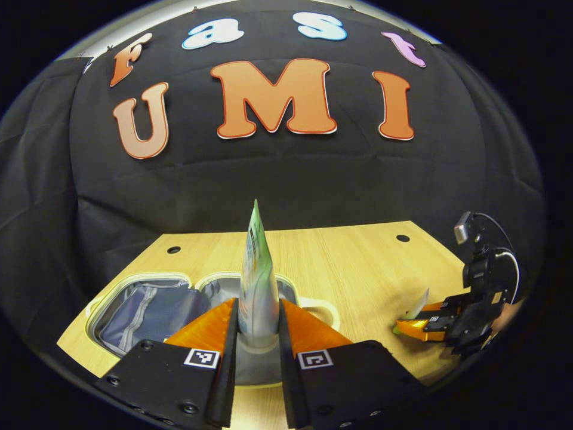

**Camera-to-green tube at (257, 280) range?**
105 millimeters

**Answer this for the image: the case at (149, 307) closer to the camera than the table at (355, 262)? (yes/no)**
yes

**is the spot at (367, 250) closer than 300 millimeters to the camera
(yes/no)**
no

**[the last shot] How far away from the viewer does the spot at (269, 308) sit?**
104 millimeters

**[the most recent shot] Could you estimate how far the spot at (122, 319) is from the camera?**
251 millimeters

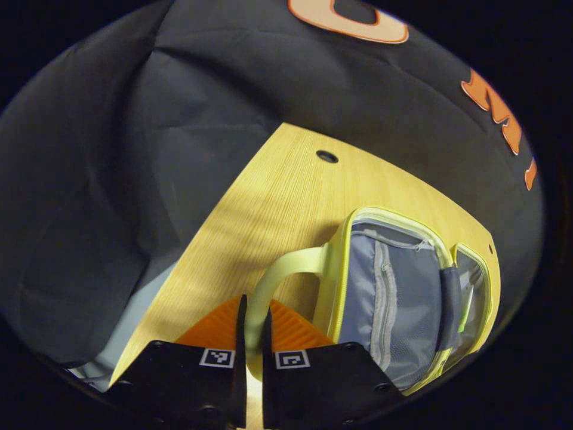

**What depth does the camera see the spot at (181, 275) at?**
169 millimeters

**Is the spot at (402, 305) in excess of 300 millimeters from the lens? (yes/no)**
no

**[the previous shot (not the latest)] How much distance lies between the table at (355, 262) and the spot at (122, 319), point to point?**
666 millimeters

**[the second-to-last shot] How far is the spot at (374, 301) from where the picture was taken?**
388 millimeters

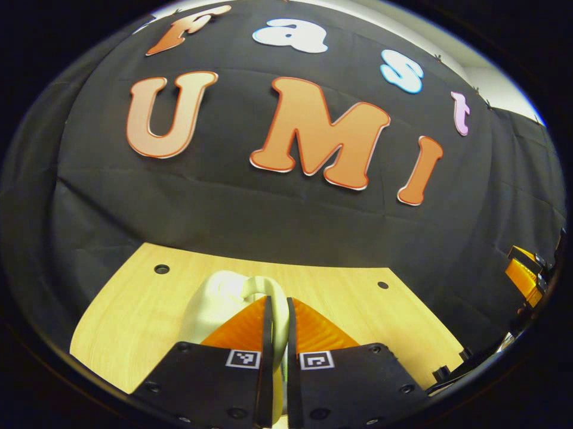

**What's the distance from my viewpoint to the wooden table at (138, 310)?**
335 millimeters

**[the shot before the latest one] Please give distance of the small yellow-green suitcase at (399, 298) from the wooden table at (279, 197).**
245 millimeters

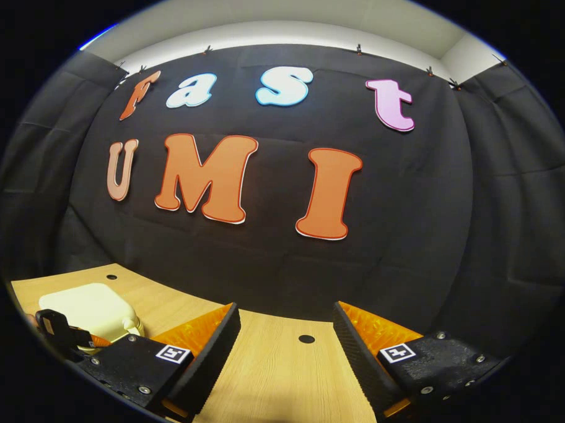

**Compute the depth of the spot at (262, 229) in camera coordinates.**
592 millimeters

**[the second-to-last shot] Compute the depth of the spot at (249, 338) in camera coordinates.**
81 millimeters

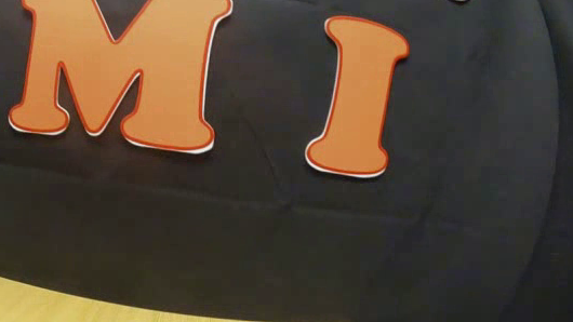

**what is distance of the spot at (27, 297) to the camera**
476 millimeters

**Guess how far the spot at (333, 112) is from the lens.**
565 millimeters

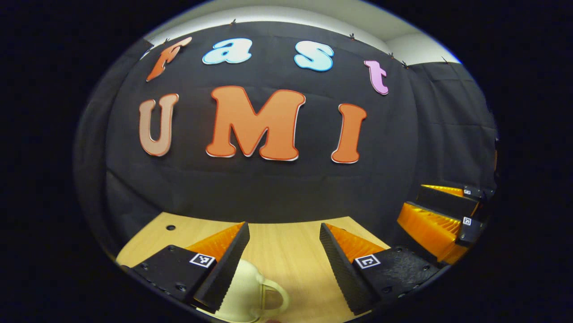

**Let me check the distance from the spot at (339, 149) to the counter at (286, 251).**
581 millimeters

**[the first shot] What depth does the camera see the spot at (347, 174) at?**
656 millimeters

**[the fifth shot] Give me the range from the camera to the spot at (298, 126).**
559 millimeters

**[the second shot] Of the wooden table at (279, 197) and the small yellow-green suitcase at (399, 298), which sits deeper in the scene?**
the wooden table

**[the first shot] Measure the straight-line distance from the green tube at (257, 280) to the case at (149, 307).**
412 millimeters

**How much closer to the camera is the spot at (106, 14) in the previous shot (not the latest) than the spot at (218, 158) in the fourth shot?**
125 millimeters

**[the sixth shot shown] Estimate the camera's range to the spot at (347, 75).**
570 millimeters

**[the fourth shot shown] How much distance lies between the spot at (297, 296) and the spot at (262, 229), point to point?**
287 millimeters

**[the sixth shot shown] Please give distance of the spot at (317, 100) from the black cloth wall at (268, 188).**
505 millimeters

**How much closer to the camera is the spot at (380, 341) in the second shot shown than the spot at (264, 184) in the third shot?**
427 millimeters

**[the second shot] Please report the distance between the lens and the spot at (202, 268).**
184 millimeters

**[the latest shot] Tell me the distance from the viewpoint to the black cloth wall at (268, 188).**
643 millimeters

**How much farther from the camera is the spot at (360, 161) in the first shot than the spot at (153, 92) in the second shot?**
316 millimeters

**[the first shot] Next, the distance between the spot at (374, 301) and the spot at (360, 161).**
515 millimeters

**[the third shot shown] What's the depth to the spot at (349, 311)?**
538 millimeters

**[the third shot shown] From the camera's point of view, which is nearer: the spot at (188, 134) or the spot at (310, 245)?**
the spot at (188, 134)

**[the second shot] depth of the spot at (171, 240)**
724 millimeters

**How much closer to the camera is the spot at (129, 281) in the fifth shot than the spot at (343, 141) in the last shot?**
93 millimeters

